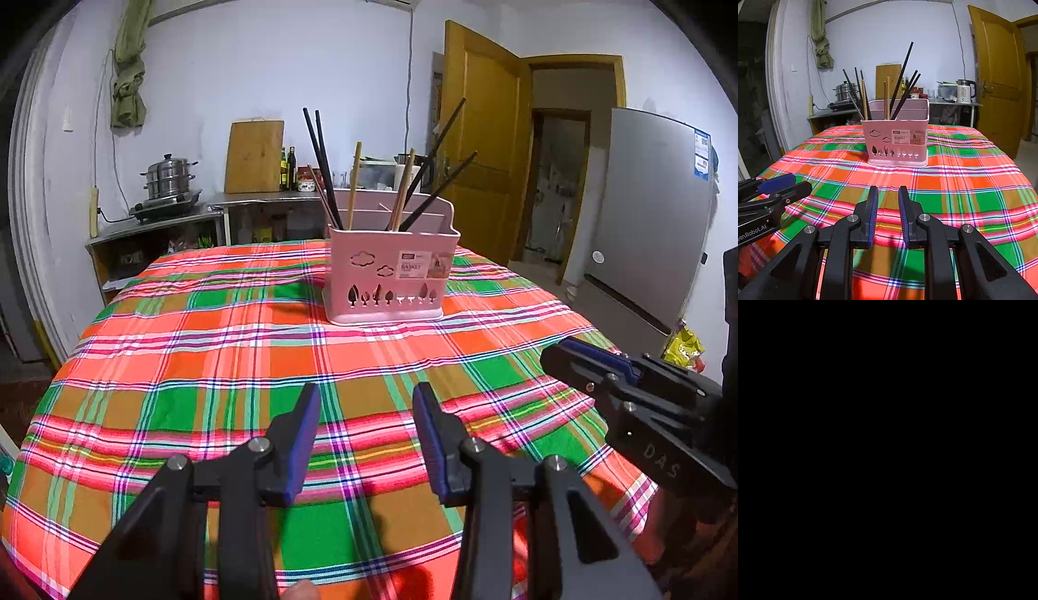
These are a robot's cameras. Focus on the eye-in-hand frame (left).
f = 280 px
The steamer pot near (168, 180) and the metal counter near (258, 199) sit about 48.7 centimeters from each other.
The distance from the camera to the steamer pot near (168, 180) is 98.6 centimeters.
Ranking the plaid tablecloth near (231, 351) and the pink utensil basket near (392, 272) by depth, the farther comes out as the pink utensil basket.
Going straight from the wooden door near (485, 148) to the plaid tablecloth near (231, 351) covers 185.1 centimeters.
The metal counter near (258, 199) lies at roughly 112.8 centimeters from the camera.
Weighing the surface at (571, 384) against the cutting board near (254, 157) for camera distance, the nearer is the surface at (571, 384).
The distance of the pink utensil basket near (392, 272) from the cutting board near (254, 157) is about 147.6 centimeters.
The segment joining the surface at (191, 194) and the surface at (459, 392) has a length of 137.2 centimeters.
